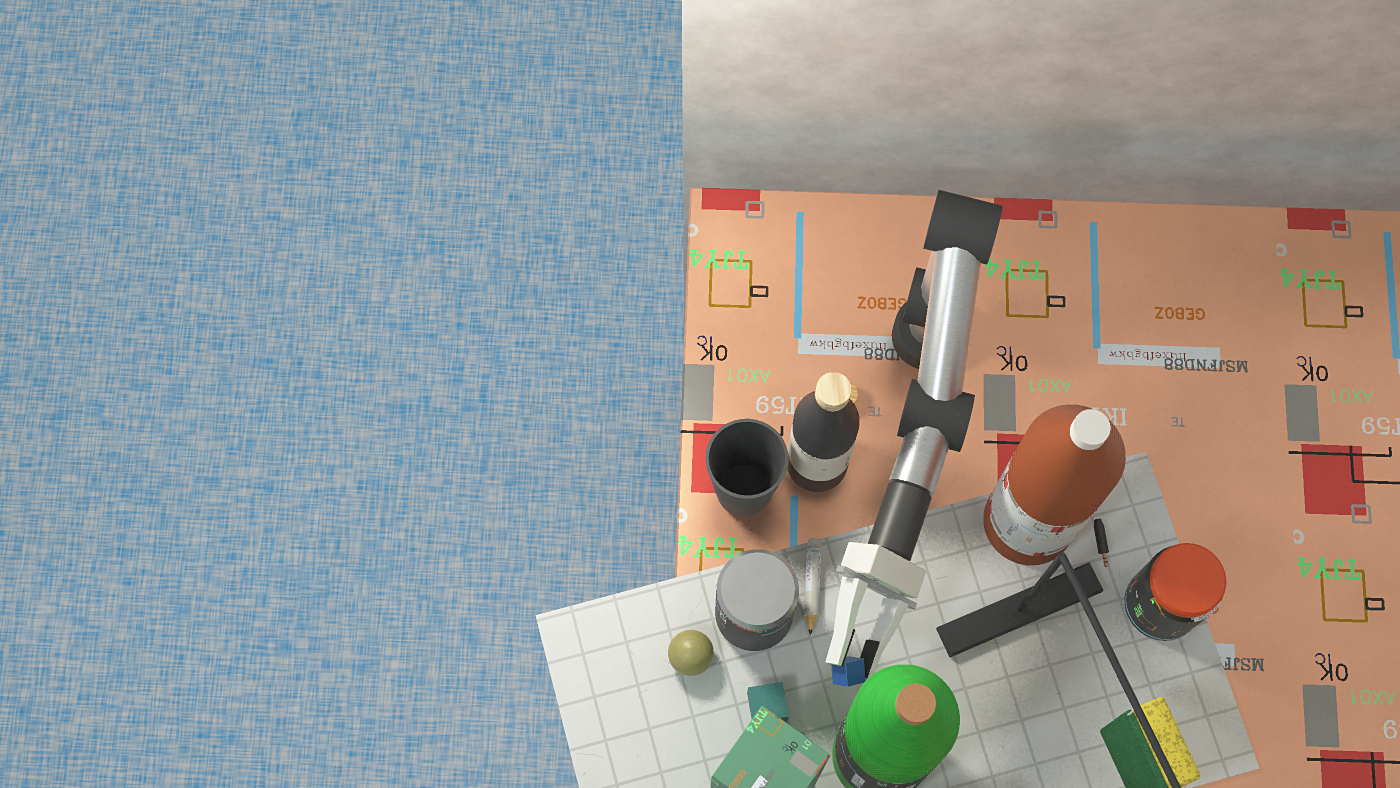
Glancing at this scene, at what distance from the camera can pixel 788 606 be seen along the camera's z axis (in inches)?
69.09

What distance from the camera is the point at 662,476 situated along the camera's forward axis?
2.773m

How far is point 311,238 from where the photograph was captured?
2880mm

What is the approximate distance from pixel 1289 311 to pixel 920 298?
15.92 inches

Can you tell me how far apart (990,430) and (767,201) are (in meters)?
0.324

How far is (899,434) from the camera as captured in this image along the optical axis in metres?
1.752

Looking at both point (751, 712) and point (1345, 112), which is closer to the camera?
point (751, 712)

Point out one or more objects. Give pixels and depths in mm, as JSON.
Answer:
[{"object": "jar", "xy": [1175, 591], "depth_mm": 1757}, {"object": "cup", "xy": [746, 465], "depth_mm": 1908}]

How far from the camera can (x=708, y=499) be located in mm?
1901

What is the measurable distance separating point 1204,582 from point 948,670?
0.826 ft

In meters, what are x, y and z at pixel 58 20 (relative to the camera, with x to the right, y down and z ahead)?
(-0.972, -0.566, 2.987)

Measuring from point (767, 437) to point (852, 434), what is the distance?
0.308 feet

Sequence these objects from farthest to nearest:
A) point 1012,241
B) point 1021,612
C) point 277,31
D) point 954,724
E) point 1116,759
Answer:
point 277,31 → point 1012,241 → point 1021,612 → point 1116,759 → point 954,724

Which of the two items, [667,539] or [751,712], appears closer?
[751,712]

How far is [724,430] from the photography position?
181.2 cm

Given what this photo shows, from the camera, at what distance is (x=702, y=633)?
182.8cm

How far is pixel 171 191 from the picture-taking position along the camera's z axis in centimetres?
290.2

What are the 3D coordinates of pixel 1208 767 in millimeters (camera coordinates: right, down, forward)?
(470, 345, 1822)
